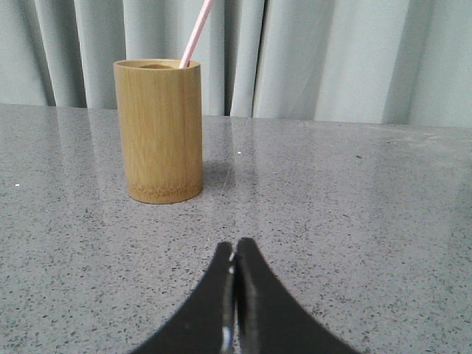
> Current distance from fingertips to the chopstick @ (x=197, y=31) (cm)? Return JSON.
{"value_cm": 30.1}
